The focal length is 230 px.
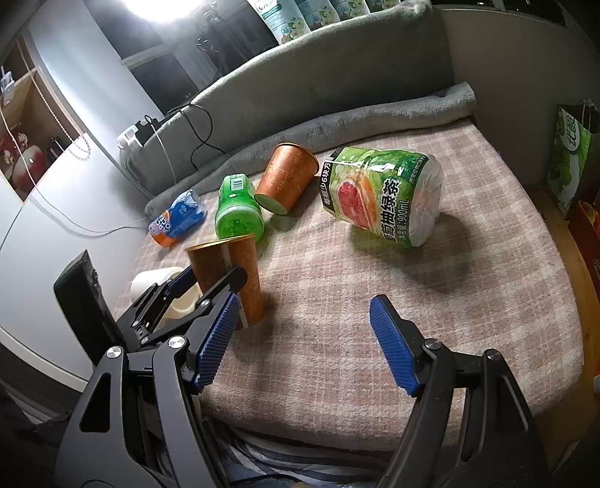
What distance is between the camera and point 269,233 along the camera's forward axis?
12.15 inches

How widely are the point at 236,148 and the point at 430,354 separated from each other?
485 millimetres

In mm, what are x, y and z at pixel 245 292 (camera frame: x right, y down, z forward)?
(-51, 51, 203)

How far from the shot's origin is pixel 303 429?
14.2 centimetres

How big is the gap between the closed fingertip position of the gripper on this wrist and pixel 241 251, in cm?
8.6

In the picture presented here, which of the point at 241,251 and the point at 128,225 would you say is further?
the point at 128,225

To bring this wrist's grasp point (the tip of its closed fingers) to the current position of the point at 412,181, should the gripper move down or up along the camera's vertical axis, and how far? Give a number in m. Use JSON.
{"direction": "up", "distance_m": 0.075}

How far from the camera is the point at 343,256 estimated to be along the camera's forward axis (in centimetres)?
22.8

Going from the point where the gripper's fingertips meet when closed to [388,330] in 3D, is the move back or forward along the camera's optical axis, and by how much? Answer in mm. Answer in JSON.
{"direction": "back", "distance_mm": 40}

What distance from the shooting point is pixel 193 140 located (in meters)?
0.440

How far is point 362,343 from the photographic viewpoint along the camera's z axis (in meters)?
0.167

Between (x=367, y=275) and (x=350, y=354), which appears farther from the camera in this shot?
(x=367, y=275)

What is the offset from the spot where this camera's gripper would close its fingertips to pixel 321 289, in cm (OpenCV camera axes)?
(1.8, 1.3, 8.8)

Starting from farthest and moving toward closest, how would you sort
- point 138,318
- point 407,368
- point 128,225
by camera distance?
point 128,225 → point 138,318 → point 407,368

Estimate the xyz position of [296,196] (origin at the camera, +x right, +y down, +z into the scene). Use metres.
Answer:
(-0.007, -0.053, 0.299)

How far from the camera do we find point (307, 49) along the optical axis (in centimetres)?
27.6

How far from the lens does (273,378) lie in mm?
179

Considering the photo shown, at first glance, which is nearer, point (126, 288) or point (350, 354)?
point (350, 354)

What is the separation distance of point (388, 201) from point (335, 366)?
0.134m

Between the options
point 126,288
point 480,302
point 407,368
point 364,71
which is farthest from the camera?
point 126,288

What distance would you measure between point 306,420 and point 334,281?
0.428 feet

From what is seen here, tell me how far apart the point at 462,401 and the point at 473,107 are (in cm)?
36.0

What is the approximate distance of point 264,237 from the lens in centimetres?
30.9

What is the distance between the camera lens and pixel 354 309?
189mm

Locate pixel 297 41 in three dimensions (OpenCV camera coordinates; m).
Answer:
(-0.006, -0.315, 0.273)

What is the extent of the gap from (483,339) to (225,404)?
23.9 cm

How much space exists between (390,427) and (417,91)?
0.441 metres
